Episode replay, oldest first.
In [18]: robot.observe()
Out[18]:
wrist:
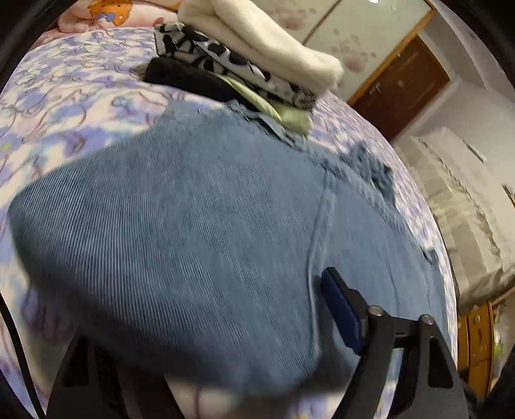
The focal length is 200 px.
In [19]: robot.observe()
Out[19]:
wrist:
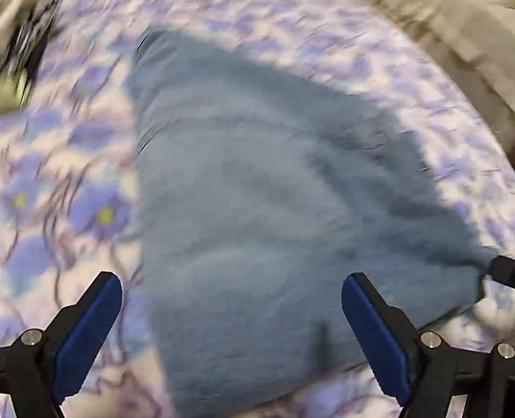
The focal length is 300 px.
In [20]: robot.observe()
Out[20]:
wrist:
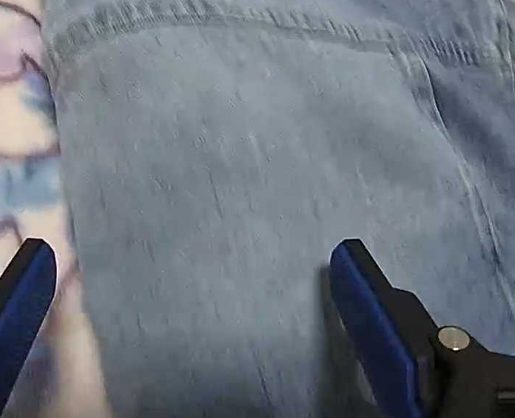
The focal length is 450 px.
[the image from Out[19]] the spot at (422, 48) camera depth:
89.4 centimeters
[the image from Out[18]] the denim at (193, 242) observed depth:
9.5 centimeters
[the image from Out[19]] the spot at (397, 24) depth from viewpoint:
95.2 centimeters
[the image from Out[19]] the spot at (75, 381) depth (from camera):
6.3 centimeters
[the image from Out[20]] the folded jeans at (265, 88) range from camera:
14.6 centimeters
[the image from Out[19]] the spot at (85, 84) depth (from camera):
27.0 centimeters
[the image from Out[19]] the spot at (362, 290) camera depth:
9.8 centimeters
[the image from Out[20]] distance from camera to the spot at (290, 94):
15.2 centimeters
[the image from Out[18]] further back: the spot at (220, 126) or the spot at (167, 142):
The spot at (220, 126)
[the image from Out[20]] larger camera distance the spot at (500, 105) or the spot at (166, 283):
The spot at (500, 105)
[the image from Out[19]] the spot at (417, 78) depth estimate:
43.9 centimeters
